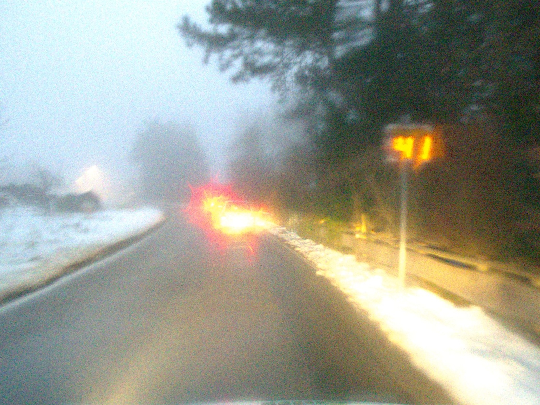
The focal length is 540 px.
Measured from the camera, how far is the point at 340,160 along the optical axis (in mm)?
12832

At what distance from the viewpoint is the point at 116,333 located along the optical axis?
6.29m

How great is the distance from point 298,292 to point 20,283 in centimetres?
488

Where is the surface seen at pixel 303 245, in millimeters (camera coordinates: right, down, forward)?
(1084, 1336, 17603)

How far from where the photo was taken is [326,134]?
12793 millimetres

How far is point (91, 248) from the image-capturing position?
15.5 meters

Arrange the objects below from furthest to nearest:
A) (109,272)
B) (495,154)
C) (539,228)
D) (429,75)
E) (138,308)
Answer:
(109,272), (429,75), (138,308), (495,154), (539,228)

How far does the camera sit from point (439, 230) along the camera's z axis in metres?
9.32

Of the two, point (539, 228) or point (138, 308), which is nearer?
point (539, 228)

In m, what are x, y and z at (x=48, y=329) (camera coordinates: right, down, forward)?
(-2.60, 1.42, 6.43)

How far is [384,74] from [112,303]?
7614 millimetres

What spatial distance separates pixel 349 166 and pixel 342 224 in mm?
3359

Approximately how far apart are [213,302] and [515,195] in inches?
177

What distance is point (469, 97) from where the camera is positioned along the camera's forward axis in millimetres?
9828

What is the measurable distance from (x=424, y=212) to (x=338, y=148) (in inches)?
107

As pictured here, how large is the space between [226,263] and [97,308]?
5.85 metres

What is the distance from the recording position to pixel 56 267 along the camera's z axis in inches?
452

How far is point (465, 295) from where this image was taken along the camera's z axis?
757 centimetres

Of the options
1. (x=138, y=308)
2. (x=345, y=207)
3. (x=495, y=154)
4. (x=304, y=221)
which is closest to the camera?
(x=495, y=154)

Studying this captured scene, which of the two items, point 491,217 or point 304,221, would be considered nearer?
point 491,217

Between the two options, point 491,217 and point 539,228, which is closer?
point 539,228

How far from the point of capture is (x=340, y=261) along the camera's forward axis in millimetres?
13436

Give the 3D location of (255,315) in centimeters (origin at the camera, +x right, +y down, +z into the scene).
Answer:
(-19, 146, 741)
